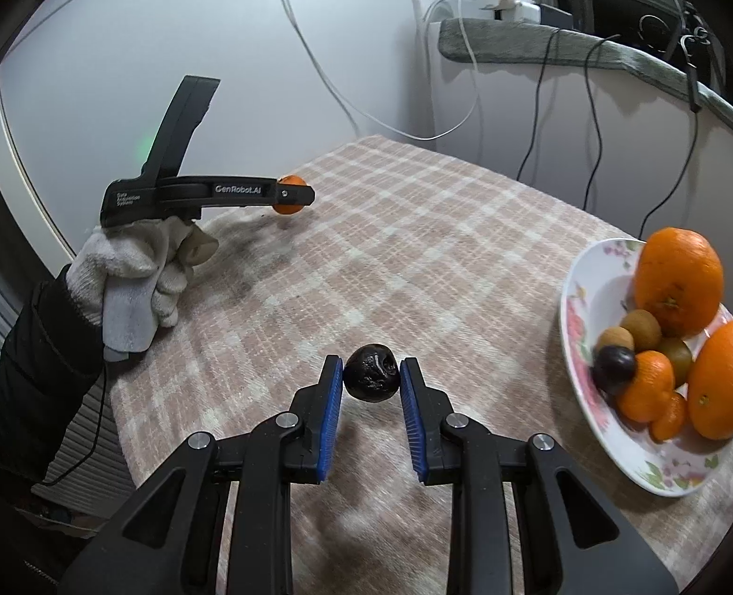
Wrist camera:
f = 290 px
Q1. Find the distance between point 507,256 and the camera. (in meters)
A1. 0.199 m

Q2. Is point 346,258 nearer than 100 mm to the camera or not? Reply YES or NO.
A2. NO

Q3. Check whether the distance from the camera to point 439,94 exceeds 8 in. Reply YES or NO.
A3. YES

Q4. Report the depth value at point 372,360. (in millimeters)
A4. 117 mm

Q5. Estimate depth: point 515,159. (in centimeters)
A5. 41.2 cm

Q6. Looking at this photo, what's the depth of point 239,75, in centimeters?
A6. 24.7 cm

